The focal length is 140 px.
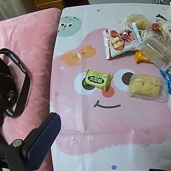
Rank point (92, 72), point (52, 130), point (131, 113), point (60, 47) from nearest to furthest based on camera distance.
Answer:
point (52, 130)
point (131, 113)
point (92, 72)
point (60, 47)

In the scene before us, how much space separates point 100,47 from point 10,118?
470mm

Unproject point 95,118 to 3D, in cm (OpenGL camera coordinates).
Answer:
(2.3, -8.6, -34.9)

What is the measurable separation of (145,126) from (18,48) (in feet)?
2.264

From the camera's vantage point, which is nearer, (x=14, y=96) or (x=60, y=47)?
(x=60, y=47)

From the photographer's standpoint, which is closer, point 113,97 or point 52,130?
point 52,130

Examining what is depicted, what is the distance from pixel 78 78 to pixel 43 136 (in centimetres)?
31.2

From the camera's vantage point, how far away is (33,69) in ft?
1.950

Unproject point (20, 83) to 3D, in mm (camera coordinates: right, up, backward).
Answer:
(-305, 3, -588)

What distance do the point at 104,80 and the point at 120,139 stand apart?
0.159 m

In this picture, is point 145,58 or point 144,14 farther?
point 144,14

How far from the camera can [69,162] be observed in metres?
0.316

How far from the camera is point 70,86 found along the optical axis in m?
0.394

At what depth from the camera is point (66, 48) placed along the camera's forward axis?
0.450 metres

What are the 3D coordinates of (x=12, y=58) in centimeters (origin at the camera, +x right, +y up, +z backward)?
(-39.5, 13.2, -64.8)

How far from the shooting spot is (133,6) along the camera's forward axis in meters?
0.496

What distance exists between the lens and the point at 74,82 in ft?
1.304

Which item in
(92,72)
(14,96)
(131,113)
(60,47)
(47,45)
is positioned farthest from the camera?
(47,45)

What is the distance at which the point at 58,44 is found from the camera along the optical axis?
46.3 cm

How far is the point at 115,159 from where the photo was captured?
302 millimetres

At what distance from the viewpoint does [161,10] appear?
0.472 m

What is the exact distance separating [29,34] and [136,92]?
0.638m

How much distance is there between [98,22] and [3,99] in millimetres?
493
